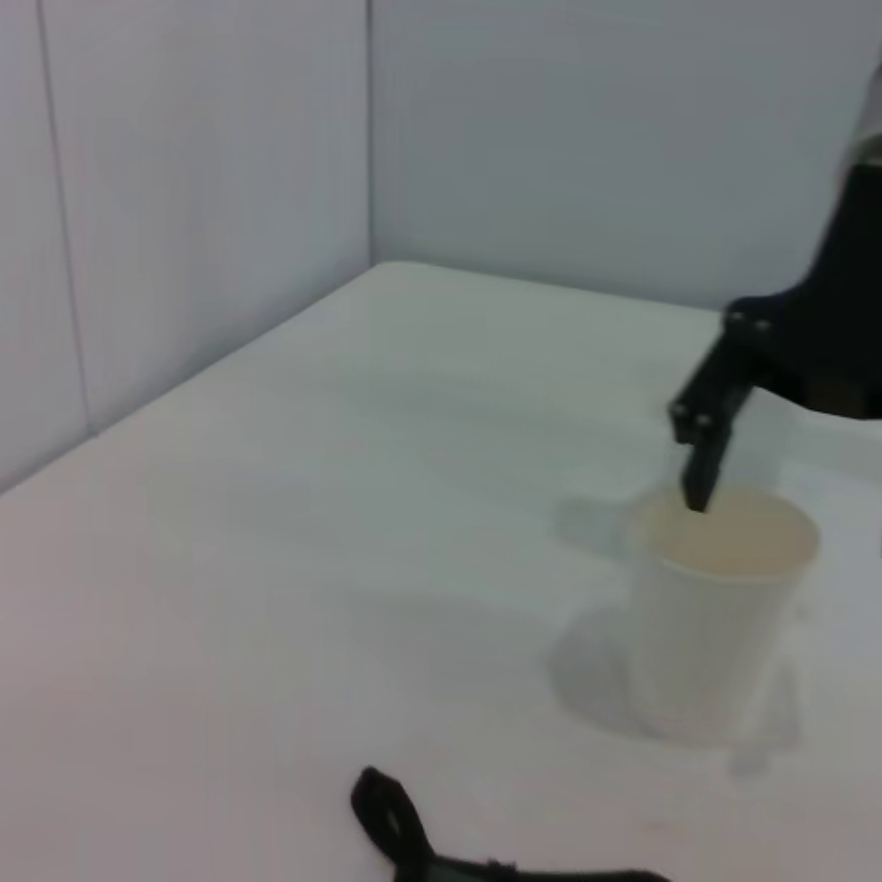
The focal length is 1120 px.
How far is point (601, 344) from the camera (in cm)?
80.2
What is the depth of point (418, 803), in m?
0.379
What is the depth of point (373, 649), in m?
0.454
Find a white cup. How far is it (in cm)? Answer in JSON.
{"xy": [719, 577], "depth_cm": 37.3}
